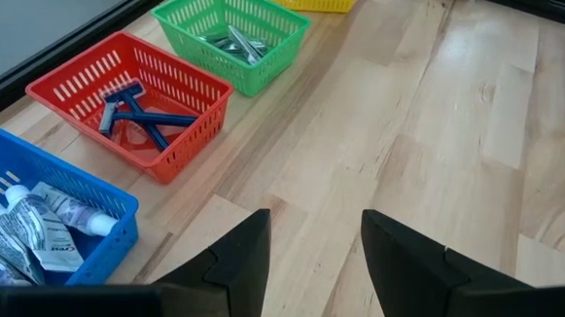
To find the dark blue razors at pixel [136, 112] in a copy of this photo rotated 180 degrees, should you look on the left or right? Right
If this photo were flipped top-to-bottom, which side of the silvery packets at pixel [230, 42] would the dark blue razors at pixel [136, 112] be on: left or right? Left
Calling sorted(objects, key=lambda o: o.y) on pixel coordinates with y pointing down, which is first, the dark blue razors at pixel [136, 112] or the silvery packets at pixel [230, 42]? The silvery packets
Plotting raw top-origin pixel (x, y) centers on a standard y-up chart, which point sits nearer the chart's bottom, the dark blue razors at pixel [136, 112] or the silvery packets at pixel [230, 42]? The silvery packets
